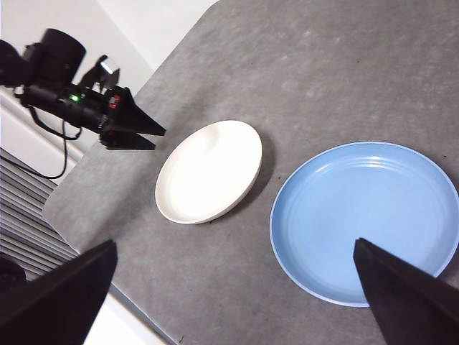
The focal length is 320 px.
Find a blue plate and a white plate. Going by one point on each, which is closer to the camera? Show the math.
Blue plate: at (381, 193), depth ≈ 37.7 cm
White plate: at (211, 170), depth ≈ 53.5 cm
Compare the depths: 37.7 < 53.5
Answer: blue plate
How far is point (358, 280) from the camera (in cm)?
33.6
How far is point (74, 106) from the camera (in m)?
0.444
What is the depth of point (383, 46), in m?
0.523
